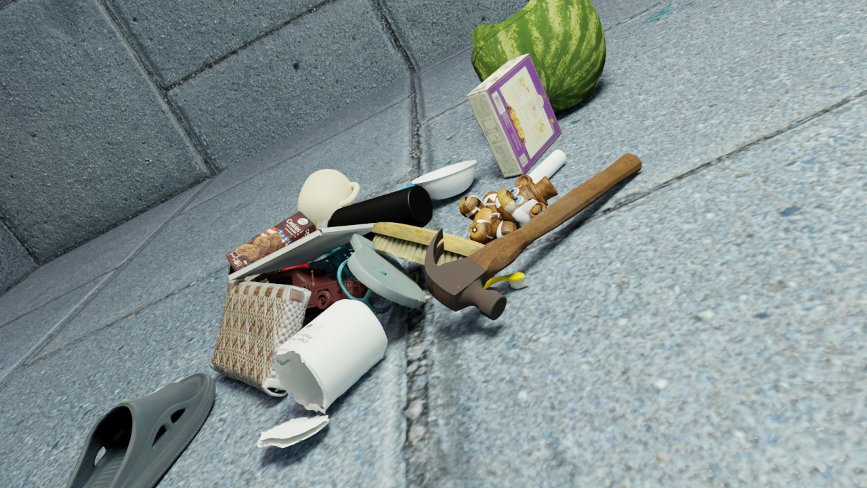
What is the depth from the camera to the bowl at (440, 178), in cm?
100.3
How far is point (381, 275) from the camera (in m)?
0.735
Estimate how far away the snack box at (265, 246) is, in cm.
101.1
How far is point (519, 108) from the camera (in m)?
0.950
